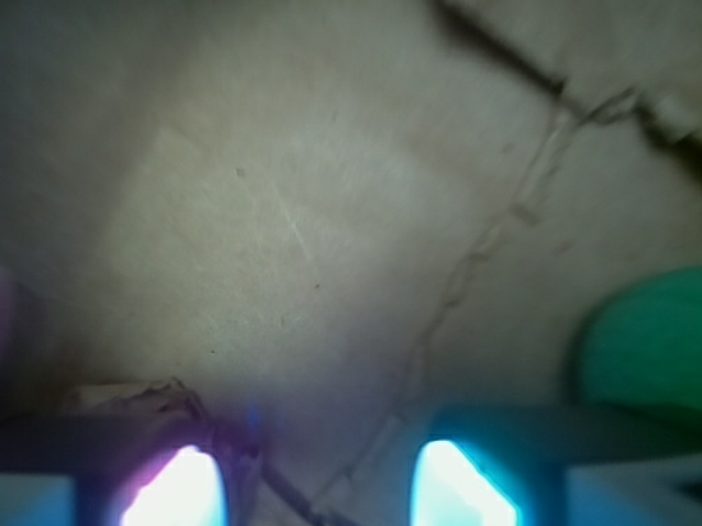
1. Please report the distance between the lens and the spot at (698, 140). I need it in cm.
~9.4 centimeters
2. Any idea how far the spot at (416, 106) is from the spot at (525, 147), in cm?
~2.5 centimeters
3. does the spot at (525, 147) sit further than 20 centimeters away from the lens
no
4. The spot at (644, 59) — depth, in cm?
~10.4 centimeters
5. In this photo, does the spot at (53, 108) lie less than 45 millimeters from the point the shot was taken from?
no
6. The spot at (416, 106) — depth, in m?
~0.102 meters
